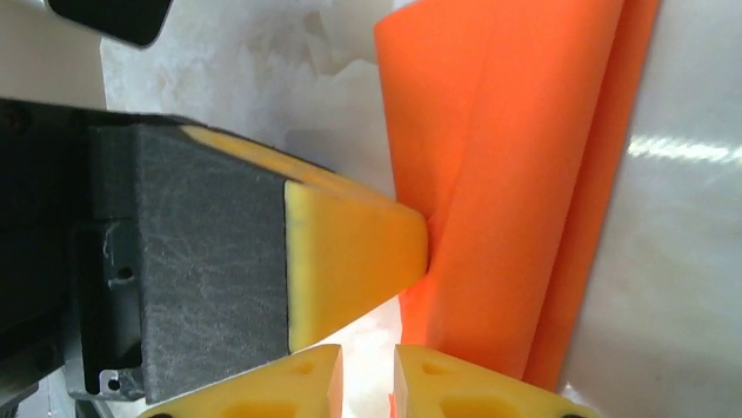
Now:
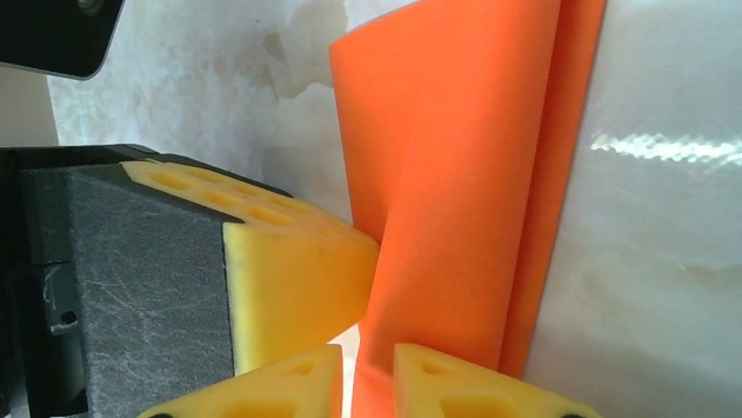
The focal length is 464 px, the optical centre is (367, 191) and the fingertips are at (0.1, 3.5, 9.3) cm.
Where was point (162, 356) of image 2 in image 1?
[219, 311]
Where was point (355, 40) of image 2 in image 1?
[405, 15]
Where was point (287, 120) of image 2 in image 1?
[326, 97]
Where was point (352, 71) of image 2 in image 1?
[400, 46]
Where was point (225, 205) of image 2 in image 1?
[281, 169]
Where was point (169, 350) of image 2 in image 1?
[226, 305]
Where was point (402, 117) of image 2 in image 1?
[452, 90]
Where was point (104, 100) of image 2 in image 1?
[125, 82]
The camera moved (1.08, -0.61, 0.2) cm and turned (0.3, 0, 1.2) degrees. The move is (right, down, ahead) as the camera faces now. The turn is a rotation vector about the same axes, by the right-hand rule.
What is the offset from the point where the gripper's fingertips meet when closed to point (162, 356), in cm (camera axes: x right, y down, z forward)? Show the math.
Match in image 1: (219, 311)
Lens distortion: small
Corrected for the turn = (219, 311) rotated by (-0.3, 0, -1.2) degrees = (221, 317)
Parallax in x = 221 - 162 = 59 px
Pixels from centre = 221 - 367 = -146 px
Depth = (focal length · move right - pixels from centre · move ahead) / parallax = (464 · 1.08 - (-146) · 0.2) / 59 = (501.12 - (-29.2)) / 59 = 530.32 / 59 = 9.0 cm
Right of the camera = (x - centre x) · depth / focal length = (162 - 367) · 9.0 / 464 = -4.0 cm
Down from the camera = (y - centre y) · depth / focal length = (356 - 191) · 9.0 / 464 = 3.2 cm
Offset = (right, down, depth) - fingertips = (-4.0, 3.2, 9.0) - (0.1, 3.5, 9.3) = (-4.1, -0.3, -0.3) cm
Would the fingertips close on that exact spot? maybe
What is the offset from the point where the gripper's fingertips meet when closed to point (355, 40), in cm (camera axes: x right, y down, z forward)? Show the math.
Match in image 1: (405, 15)
Lens distortion: small
Corrected for the turn = (405, 15) rotated by (-0.3, 0, -1.2) degrees = (401, 17)
Parallax in x = 401 - 355 = 46 px
Pixels from centre = 401 - 367 = 34 px
Depth = (focal length · move right - pixels from centre · move ahead) / parallax = (464 · 1.08 - 34 · 0.2) / 46 = (501.12 - 6.8) / 46 = 494.32 / 46 = 10.7 cm
Right of the camera = (x - centre x) · depth / focal length = (355 - 367) · 10.7 / 464 = -0.3 cm
Down from the camera = (y - centre y) · depth / focal length = (40 - 191) · 10.7 / 464 = -3.5 cm
Offset = (right, down, depth) - fingertips = (-0.3, -3.5, 10.7) - (0.1, 3.5, 9.3) = (-0.4, -7.0, 1.4) cm
Would the fingertips close on that exact spot? no
